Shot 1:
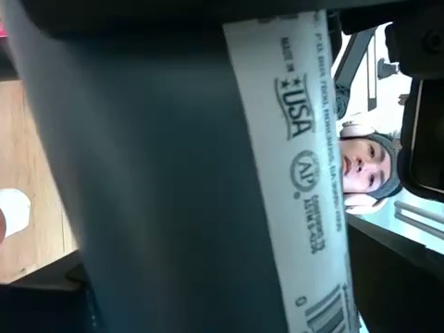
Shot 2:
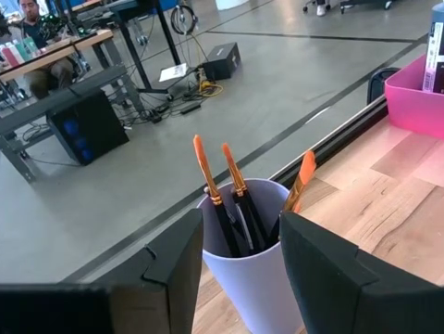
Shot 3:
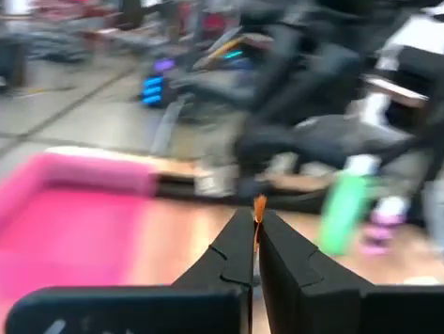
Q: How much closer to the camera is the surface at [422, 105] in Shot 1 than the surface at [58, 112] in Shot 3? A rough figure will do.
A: 3.19 m
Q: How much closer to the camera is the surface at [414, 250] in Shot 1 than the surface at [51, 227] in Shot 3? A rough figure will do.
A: 0.36 m
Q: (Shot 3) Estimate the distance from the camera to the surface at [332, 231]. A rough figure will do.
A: 0.48 m
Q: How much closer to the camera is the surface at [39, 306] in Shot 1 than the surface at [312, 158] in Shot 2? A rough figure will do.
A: 0.13 m
